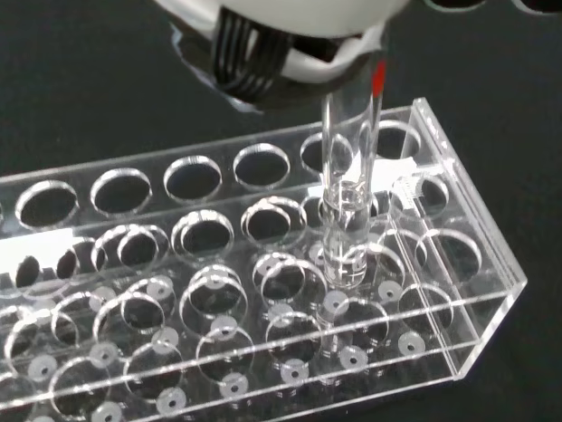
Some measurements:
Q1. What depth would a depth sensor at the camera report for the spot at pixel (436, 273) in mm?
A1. 175 mm.

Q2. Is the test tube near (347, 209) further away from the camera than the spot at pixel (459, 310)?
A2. No.

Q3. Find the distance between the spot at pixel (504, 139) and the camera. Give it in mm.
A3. 297 mm.

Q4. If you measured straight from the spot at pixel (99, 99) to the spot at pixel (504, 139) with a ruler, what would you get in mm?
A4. 226 mm.

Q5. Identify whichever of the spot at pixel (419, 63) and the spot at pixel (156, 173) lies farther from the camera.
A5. The spot at pixel (419, 63).

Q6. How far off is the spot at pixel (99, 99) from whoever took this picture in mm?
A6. 319 mm.

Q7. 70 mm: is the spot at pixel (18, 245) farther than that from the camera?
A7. Yes.

